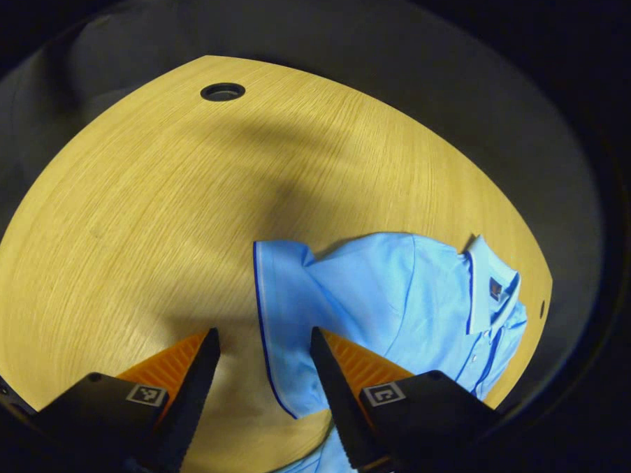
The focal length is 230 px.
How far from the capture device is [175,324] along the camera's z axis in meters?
0.12

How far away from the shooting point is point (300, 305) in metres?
0.15

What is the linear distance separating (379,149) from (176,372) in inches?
10.71

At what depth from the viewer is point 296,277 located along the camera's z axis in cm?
15.2

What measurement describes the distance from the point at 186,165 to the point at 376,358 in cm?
20.4

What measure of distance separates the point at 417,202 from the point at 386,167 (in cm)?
5.1

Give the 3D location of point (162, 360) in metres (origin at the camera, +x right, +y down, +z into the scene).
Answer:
(-0.073, 0.072, 0.077)

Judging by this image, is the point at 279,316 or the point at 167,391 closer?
the point at 167,391

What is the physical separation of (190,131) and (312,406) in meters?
0.29

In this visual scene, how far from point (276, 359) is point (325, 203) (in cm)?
13.8

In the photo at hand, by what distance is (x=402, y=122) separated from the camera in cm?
26.0

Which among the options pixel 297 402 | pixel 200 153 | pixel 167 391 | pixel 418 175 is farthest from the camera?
pixel 418 175

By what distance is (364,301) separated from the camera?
0.16 meters

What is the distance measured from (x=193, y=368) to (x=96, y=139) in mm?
262

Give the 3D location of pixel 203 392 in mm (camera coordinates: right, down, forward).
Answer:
(-52, 93, 79)

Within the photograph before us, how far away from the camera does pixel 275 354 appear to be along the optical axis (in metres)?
0.13

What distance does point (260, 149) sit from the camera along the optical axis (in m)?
0.18

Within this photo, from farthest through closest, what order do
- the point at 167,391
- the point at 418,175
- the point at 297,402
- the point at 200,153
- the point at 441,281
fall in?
1. the point at 418,175
2. the point at 441,281
3. the point at 200,153
4. the point at 297,402
5. the point at 167,391

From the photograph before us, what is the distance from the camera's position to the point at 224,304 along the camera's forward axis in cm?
13.2

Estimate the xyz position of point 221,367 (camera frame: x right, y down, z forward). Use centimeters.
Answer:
(-5.9, 10.3, 11.8)

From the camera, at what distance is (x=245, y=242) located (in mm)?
149

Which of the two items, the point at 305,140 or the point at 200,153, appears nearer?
the point at 200,153
